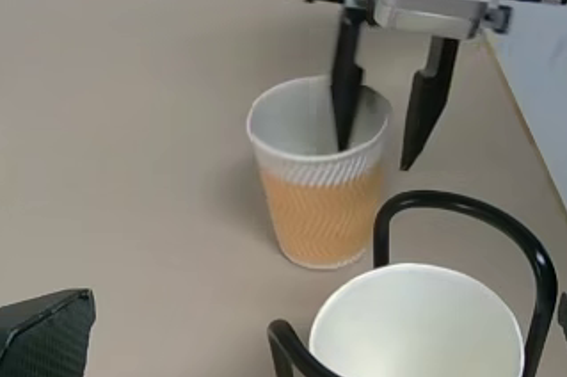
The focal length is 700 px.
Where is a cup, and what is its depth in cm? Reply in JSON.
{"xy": [320, 189], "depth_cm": 33.5}
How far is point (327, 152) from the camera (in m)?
0.36
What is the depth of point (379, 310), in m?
0.27
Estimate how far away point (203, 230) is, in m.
0.41
